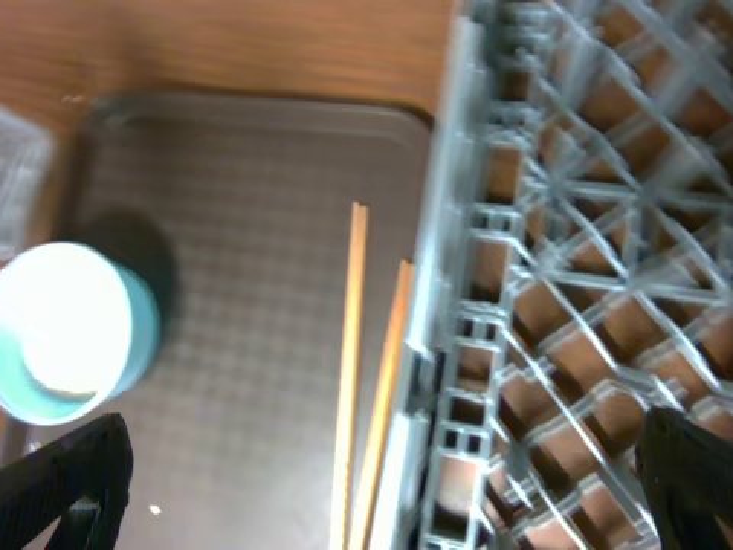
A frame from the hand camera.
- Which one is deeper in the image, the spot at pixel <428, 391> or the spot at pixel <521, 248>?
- the spot at pixel <521, 248>
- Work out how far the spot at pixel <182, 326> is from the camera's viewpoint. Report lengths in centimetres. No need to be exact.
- about 36 cm
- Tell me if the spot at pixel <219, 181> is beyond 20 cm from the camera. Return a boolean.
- true
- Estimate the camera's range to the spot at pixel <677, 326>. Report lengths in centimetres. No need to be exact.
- about 27 cm
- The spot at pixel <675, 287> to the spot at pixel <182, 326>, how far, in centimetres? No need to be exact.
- about 32 cm
